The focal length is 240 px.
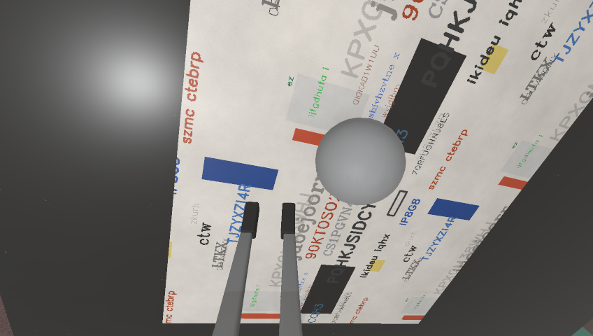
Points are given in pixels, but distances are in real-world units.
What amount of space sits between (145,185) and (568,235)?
53.8cm

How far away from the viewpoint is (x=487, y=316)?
41.3 centimetres

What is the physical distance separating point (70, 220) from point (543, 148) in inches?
18.28

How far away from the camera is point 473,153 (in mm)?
245

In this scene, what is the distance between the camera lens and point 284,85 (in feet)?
0.60

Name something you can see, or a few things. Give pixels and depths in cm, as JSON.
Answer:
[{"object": "ball", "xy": [360, 161], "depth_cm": 15.5}]

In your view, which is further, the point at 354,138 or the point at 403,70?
the point at 403,70

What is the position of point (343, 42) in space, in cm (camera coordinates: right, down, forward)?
(3.5, -9.2, 17.8)

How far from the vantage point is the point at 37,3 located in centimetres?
14.2

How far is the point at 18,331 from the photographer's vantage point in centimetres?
25.3

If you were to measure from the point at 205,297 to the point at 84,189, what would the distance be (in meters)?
0.17

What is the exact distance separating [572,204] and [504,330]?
0.29 m

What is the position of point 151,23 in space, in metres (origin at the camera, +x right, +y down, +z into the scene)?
(-0.093, -0.092, 0.155)

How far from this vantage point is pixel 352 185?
16.0 centimetres

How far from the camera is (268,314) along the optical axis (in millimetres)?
309

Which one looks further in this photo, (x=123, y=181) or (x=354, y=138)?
(x=123, y=181)

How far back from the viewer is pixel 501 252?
0.33 metres

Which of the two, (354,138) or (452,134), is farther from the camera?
(452,134)
